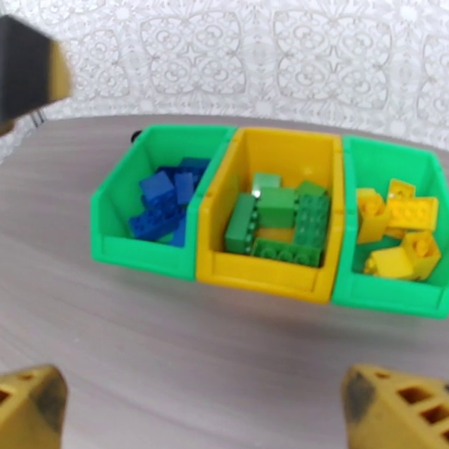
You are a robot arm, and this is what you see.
Is the yellow container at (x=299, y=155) still farther away than 20 in along the line the tool tip is pointing? Return a boolean.
false
Which direction, left or right, aligns the end effector with the yellow container?
Right, that's it.
In the wrist cam view, is the yellow container up or down from where the gripper points, and by how much?
0.2 in up relative to the gripper axis.
